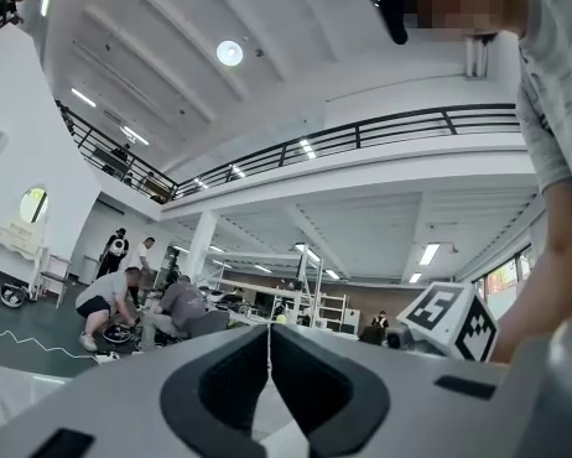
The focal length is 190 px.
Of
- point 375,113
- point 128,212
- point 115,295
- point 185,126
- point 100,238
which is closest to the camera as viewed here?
point 115,295

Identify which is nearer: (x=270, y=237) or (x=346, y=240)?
(x=346, y=240)

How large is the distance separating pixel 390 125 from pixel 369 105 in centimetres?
84.3

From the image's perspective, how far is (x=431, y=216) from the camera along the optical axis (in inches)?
104.31

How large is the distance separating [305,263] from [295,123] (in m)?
5.023

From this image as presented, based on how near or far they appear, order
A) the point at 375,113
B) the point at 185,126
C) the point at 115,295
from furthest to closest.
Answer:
1. the point at 185,126
2. the point at 375,113
3. the point at 115,295

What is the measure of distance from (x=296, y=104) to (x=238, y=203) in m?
2.905

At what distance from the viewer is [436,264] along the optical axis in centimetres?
440.4

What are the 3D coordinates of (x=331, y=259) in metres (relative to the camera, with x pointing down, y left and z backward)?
(0.854, -1.282, -5.210)

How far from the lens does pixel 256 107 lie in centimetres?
472.1

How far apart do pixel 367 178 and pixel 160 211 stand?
5200 millimetres

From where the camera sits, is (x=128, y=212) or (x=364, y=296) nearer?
(x=128, y=212)

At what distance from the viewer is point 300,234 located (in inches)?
179.93

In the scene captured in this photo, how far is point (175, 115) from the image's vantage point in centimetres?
556.8

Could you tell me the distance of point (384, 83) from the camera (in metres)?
2.989

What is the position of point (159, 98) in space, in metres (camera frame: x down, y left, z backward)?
(-4.589, 4.277, -4.868)

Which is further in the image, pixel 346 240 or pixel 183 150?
pixel 183 150

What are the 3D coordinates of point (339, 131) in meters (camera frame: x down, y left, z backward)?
(-1.652, -0.932, -2.961)

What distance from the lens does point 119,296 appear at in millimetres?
1614

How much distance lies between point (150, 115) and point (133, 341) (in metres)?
7.629

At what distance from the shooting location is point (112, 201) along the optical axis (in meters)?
4.052

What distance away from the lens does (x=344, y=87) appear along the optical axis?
11.252 feet

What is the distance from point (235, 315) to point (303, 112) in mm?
4392
